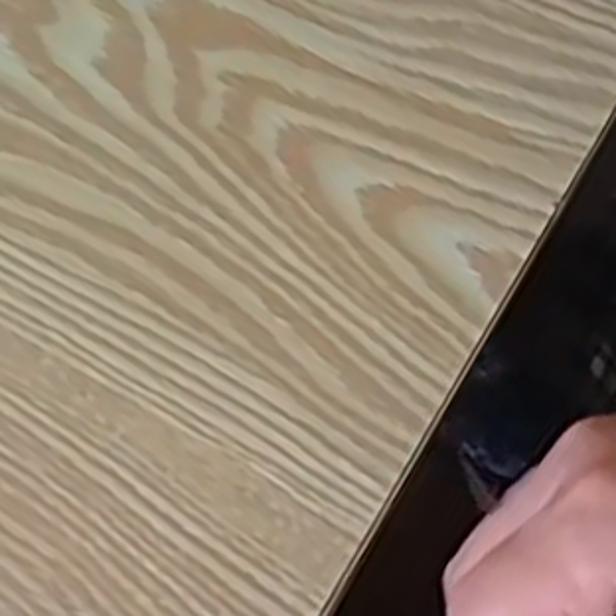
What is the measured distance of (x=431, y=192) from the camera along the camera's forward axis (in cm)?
33.5

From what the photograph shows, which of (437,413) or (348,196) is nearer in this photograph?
(437,413)

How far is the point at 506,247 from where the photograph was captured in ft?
1.06

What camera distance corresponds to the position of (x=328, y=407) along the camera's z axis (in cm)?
30.7

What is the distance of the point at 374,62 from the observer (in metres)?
0.36

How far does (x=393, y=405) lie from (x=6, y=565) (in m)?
0.10

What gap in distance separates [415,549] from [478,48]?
40.8 centimetres

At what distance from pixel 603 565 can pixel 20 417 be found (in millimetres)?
153

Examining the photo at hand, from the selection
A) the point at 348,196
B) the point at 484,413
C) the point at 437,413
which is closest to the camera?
the point at 437,413

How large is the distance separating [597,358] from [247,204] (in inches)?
11.92

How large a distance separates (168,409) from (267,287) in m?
0.04

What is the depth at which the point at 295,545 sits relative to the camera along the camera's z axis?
0.959ft

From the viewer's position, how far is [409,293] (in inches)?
12.60

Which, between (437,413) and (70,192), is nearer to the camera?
(437,413)

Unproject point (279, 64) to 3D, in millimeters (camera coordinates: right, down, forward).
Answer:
(-9, -76, 357)

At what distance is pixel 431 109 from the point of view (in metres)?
0.35

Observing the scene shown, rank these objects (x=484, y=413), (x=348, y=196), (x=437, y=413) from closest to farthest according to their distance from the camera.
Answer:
(x=437, y=413), (x=348, y=196), (x=484, y=413)

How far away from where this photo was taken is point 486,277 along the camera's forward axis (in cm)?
32.1

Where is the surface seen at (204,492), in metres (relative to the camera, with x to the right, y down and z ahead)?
(-0.026, 0.046, 0.300)

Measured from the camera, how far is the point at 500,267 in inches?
12.66

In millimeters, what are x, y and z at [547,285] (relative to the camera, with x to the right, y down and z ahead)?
(137, -13, 658)

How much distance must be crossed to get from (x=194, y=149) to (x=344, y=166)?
45mm
